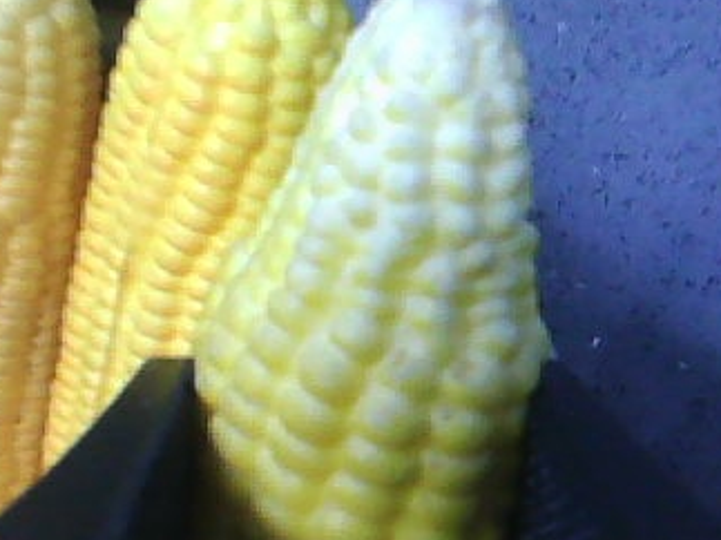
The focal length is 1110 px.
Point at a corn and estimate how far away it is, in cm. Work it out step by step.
Pixel: (371, 340)
Opposite edges: (196, 337), (536, 371)
Span in the image = √((536 − 196)² + (371 − 337)²) = 342 px
True span ≈ 3.4 cm
Distance = focal length × true span / span in the image = 1110 × 3.4 / 342 = 11.0 cm
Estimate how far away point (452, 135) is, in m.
0.100
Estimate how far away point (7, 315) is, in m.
0.198
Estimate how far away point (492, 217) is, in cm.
10.1
